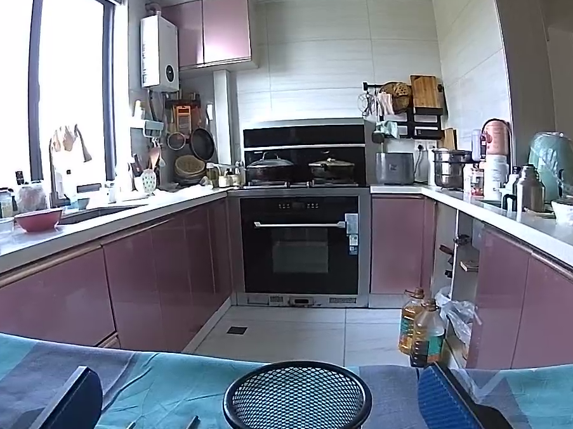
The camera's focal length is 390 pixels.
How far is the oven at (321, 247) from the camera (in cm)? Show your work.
Actual size ≈ 84.0 cm
Edges: (240, 247), (369, 247)
Size in pixels = 369 - 240 = 129 px
Distance = focal length * actual size / size in pixels = 390 * 84.0 / 129 = 254.0 cm
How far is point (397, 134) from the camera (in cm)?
260.8
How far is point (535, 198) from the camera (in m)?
1.08
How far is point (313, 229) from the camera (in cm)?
245.4
